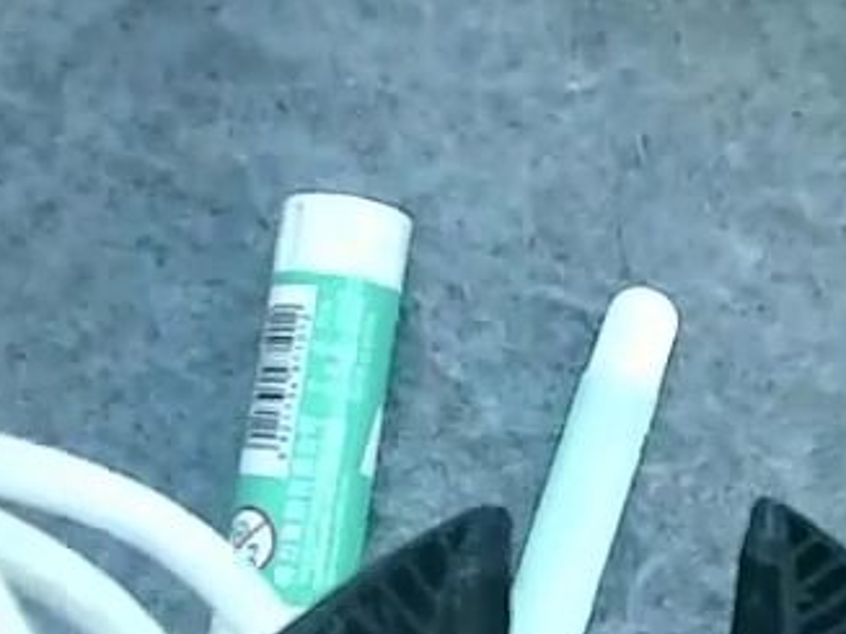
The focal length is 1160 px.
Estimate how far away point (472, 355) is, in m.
0.185
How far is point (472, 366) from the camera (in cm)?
18.5
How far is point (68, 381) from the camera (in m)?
0.188
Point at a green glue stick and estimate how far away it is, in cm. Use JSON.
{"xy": [327, 384], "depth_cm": 16.8}
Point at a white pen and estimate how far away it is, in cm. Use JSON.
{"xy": [604, 412], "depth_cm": 17.2}
